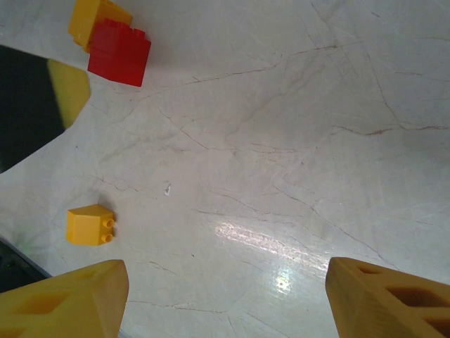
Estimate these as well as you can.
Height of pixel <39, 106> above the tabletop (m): 0.104
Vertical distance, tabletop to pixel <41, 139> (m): 0.102
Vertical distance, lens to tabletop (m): 0.171
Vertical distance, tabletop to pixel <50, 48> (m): 0.000
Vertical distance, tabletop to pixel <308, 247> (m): 0.000
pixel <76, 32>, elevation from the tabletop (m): 0.032
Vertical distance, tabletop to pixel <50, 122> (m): 0.099
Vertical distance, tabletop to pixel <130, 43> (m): 0.020
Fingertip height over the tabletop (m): 0.095
